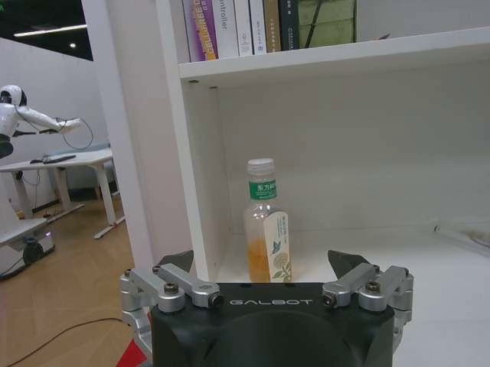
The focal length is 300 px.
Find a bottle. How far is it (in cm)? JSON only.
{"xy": [264, 221], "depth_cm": 43.9}
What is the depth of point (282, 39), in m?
0.421
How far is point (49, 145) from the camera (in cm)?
382.6
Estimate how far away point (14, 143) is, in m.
3.354
